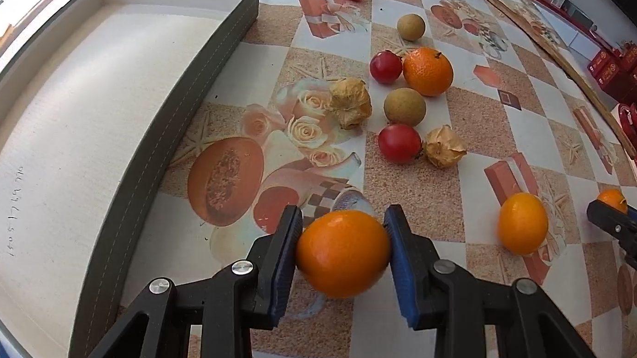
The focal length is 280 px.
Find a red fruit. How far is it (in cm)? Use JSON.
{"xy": [386, 67], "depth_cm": 19.1}
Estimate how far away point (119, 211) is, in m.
0.088
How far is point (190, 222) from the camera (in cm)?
12.2
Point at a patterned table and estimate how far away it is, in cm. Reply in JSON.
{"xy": [510, 114], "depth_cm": 21.9}
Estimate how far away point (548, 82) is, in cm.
27.9
